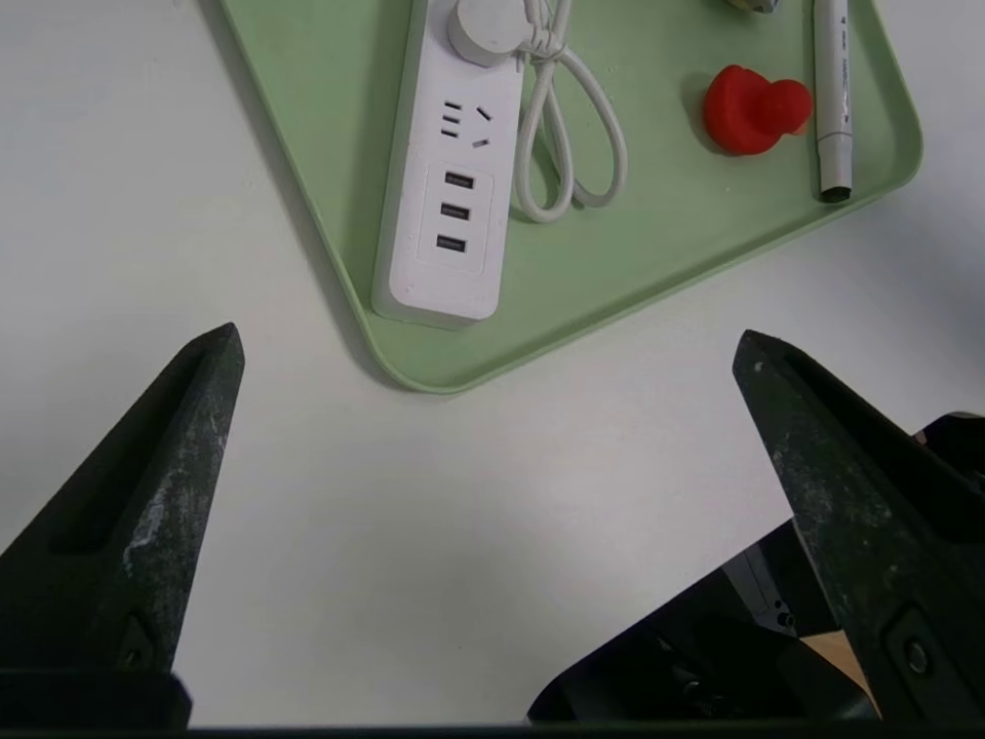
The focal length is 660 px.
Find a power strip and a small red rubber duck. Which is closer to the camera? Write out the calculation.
Power strip: at (456, 119), depth ≈ 27.9 cm
Small red rubber duck: at (756, 109), depth ≈ 34.2 cm
Depths: 27.9 < 34.2
Answer: power strip
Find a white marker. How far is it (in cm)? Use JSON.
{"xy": [838, 37], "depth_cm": 38.4}
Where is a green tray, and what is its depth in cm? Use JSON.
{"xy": [711, 206], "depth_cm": 35.8}
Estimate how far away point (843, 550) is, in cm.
9.3
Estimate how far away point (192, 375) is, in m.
0.105
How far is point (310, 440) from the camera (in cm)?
28.1
